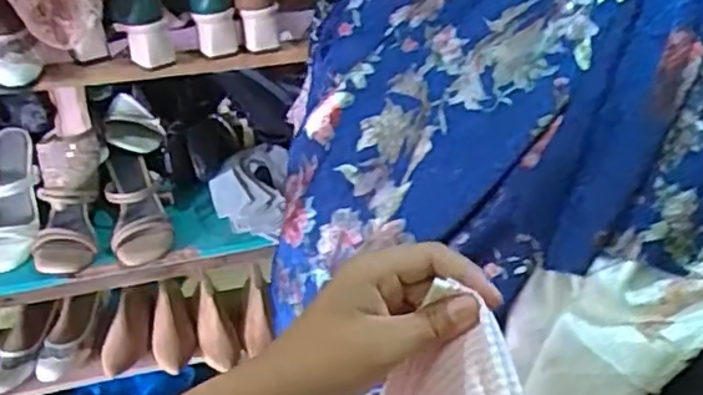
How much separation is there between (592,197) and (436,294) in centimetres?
34.7

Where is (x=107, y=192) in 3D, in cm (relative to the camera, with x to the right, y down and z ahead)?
(-36.6, -0.8, 109.9)

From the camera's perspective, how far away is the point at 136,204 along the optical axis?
1104 mm

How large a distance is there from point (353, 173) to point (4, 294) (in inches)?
22.24

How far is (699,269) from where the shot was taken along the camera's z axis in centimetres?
61.7

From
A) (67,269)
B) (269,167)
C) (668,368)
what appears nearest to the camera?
(668,368)

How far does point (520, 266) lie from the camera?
2.295 feet

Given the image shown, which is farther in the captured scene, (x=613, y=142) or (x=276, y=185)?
(x=276, y=185)

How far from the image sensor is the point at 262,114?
3.937 ft

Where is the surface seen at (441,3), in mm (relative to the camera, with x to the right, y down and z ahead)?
(99, -213, 805)

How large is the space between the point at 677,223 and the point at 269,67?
0.666 metres

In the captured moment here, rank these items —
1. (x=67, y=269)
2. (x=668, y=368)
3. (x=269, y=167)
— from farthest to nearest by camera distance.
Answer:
1. (x=269, y=167)
2. (x=67, y=269)
3. (x=668, y=368)

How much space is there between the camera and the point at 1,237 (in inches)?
42.00

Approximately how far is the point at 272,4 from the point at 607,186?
0.589m

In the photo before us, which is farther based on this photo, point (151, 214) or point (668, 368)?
point (151, 214)

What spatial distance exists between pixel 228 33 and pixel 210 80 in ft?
0.554

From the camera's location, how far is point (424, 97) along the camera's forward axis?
760 millimetres

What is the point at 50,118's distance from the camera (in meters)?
1.147

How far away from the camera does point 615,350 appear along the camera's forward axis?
0.637 metres

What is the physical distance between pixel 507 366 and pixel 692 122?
0.416 m

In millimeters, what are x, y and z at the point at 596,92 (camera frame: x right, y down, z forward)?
(228, -98, 686)

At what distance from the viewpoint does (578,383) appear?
2.284 feet

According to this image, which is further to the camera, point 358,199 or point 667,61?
point 358,199
